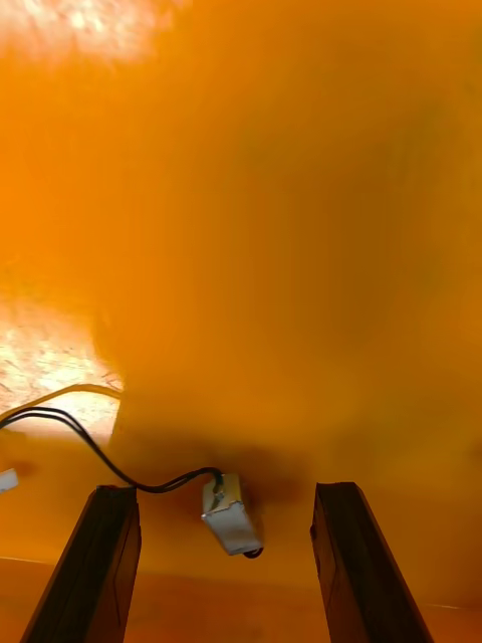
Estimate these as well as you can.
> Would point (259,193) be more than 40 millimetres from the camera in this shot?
Yes.
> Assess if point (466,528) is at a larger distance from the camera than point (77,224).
Yes.
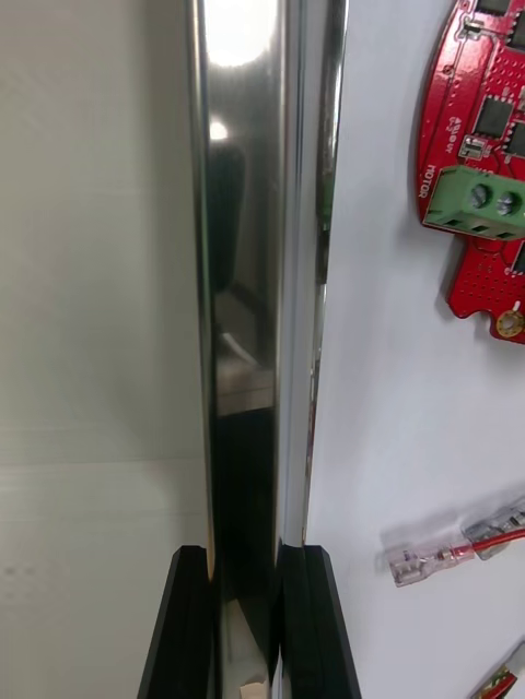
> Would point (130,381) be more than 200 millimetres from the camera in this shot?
No.
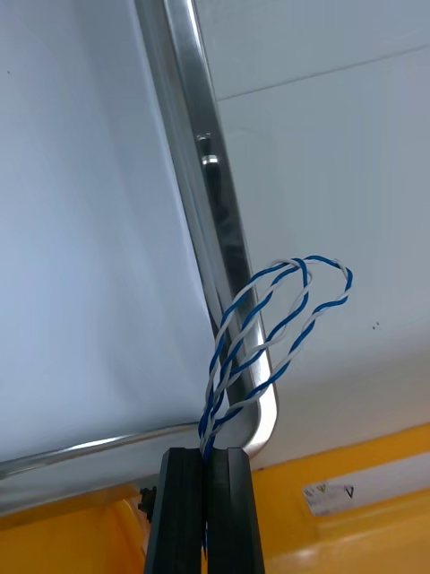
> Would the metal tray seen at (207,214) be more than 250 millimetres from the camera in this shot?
No.
